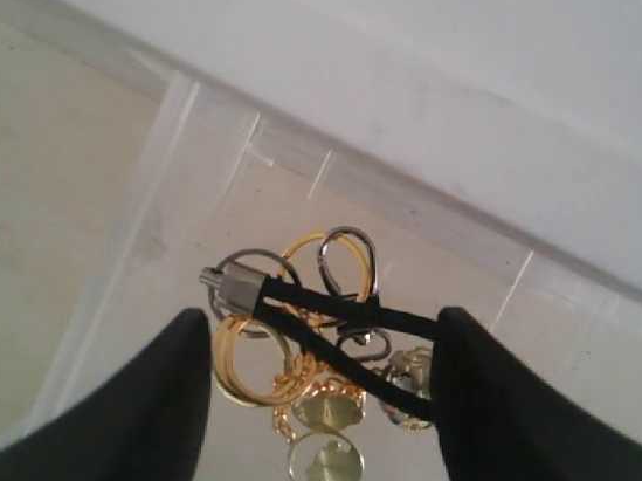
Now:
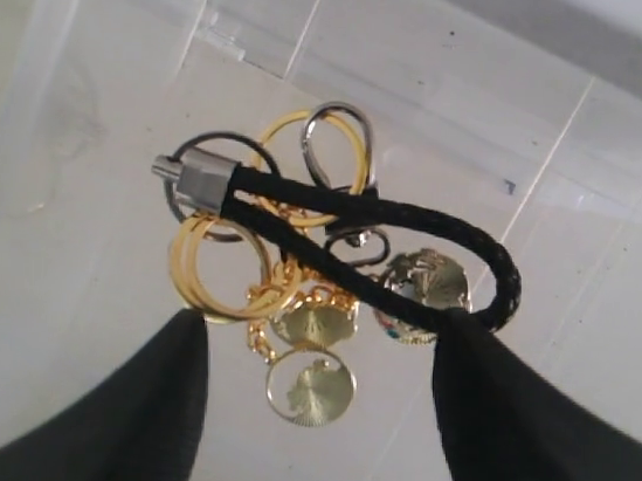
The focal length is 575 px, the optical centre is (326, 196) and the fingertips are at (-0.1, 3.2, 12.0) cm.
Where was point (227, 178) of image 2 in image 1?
[258, 287]
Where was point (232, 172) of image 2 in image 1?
[262, 282]
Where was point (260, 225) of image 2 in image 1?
[283, 325]
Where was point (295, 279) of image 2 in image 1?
[312, 370]
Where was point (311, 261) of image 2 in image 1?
[326, 356]
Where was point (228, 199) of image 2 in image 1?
[259, 304]
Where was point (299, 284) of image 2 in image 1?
[316, 376]
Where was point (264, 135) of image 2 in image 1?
[289, 250]
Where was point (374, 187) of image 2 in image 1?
[377, 296]
